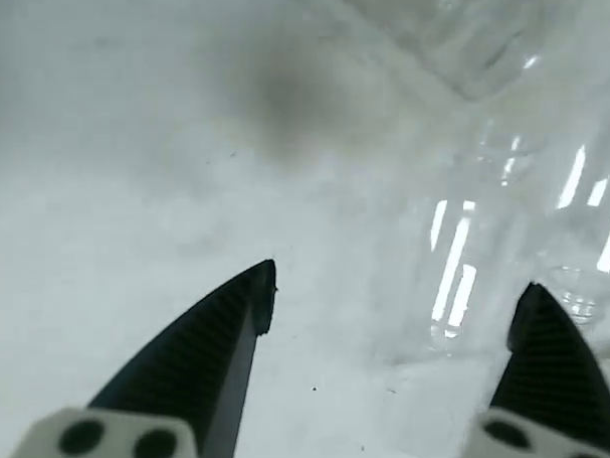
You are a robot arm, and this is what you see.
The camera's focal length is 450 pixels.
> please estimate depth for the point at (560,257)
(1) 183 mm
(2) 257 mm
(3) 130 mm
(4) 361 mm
1
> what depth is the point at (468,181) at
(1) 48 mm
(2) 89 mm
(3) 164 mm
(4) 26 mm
3
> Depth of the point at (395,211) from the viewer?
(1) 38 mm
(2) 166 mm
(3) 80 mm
2
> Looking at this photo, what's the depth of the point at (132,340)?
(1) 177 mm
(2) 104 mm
1
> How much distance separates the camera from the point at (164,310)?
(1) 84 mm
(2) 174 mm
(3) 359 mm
2
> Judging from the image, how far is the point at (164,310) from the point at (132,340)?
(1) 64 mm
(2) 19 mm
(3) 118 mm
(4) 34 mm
2
